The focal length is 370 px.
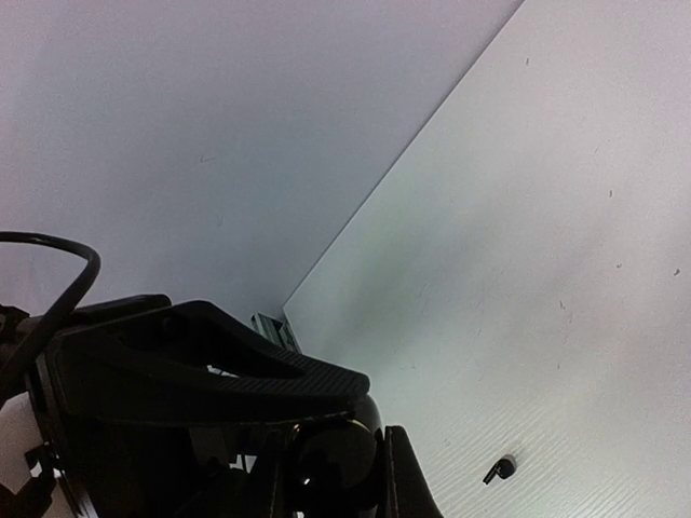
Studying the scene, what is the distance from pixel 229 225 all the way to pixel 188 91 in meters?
0.184

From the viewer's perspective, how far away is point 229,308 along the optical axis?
1.809 ft

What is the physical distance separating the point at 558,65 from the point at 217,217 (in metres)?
0.482

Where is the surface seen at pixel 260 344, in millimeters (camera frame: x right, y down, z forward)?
(-23, 26, 109)

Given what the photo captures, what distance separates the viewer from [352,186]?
0.519 m

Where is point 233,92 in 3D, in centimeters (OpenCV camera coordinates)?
(-12.2, -19.6, 39.3)

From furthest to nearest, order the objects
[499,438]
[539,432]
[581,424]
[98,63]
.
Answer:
[98,63] > [499,438] > [539,432] > [581,424]

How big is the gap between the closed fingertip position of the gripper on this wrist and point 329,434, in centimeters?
2.6

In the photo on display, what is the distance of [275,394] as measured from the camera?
3.10 inches

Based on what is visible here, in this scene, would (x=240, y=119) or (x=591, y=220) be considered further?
(x=240, y=119)

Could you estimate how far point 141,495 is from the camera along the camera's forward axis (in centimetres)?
9.3

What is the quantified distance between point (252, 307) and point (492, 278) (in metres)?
0.366

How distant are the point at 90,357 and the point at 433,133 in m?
0.496

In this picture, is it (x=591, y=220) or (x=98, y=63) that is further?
(x=98, y=63)

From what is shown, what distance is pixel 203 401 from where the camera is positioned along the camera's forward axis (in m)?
0.077

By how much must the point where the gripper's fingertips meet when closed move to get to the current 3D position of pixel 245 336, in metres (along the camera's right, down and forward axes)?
(-0.029, -0.028, 0.021)

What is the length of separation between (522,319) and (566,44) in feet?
1.181

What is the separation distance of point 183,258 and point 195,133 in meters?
0.173

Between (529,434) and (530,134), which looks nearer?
(529,434)

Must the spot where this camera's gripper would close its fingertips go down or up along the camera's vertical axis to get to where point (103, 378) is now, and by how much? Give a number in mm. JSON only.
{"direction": "up", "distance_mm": 23}

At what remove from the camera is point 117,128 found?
14.18 inches

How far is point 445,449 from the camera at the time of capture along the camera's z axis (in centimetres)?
30.8

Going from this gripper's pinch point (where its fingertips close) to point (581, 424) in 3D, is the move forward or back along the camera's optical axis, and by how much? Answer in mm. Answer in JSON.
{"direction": "forward", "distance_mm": 137}

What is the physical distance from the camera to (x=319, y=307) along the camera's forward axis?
526mm

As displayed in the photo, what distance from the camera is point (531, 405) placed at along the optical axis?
0.268 metres

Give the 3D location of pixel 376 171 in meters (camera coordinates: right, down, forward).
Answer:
(0.055, -0.127, 0.519)

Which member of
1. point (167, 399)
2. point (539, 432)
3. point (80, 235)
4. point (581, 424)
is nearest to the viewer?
point (167, 399)
